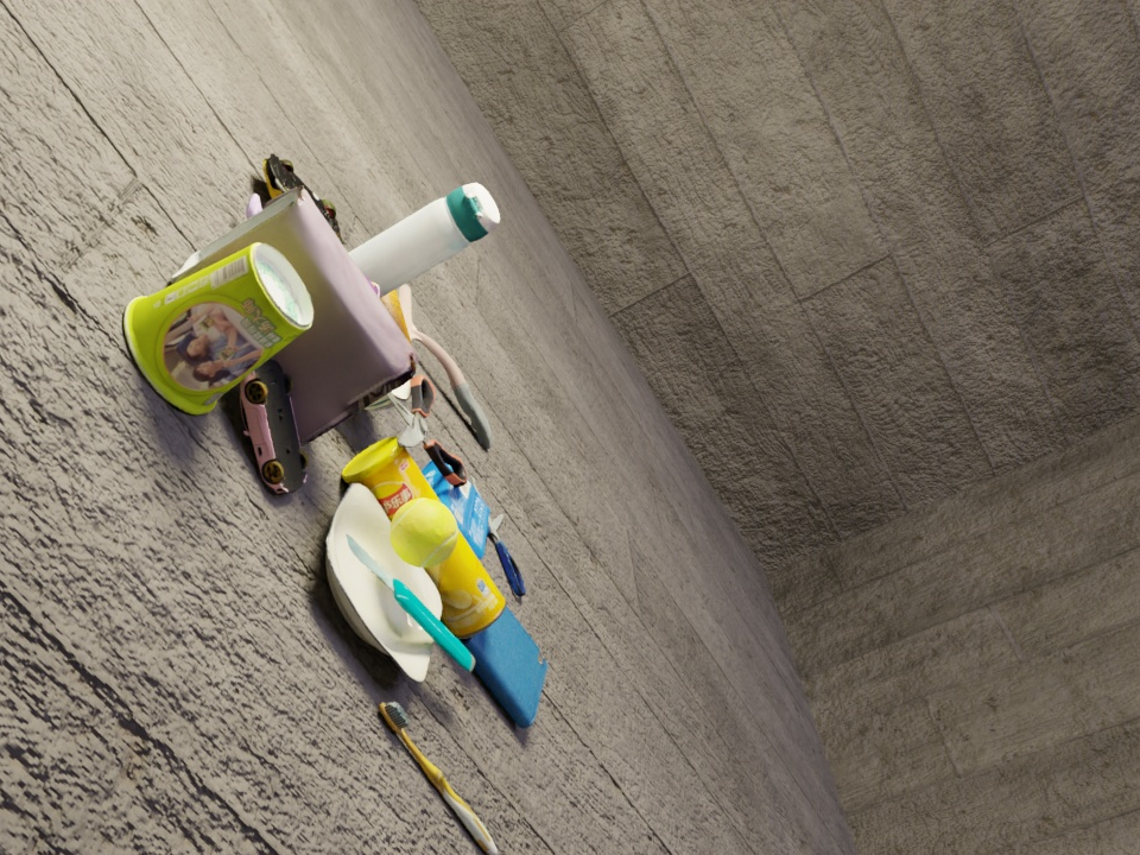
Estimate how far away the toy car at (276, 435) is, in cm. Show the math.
Edge pixels: (258, 367), (286, 493)
Real size across the line of sight ≈ 11.4 cm
Size in the image = √((286 - 258)² + (493 - 367)²) = 129 px
Focal length ≈ 1090 px
Depth = focal length × real size / size in the image = 1090 × 11.4 / 129 = 96.3 cm
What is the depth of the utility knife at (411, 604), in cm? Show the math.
Edge pixels: (347, 538), (474, 669)
Real size across the line of sight ≈ 16.7 cm
Size in the image = √((474 - 347)² + (669 - 538)²) = 182 px
Depth = focal length × real size / size in the image = 1090 × 16.7 / 182 = 100.0 cm
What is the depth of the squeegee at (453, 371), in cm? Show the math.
Edge pixels: (393, 289), (490, 448)
Real size across the line of sight ≈ 25.6 cm
Size in the image = √((490 - 393)² + (448 - 289)²) = 186 px
Depth = focal length × real size / size in the image = 1090 × 25.6 / 186 = 150.0 cm
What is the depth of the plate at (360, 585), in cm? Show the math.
Edge pixels: (331, 518), (431, 662)
Real size across the line of sight ≈ 16.1 cm
Size in the image = √((431 - 331)² + (662 - 518)²) = 175 px
Depth = focal length × real size / size in the image = 1090 × 16.1 / 175 = 100.3 cm
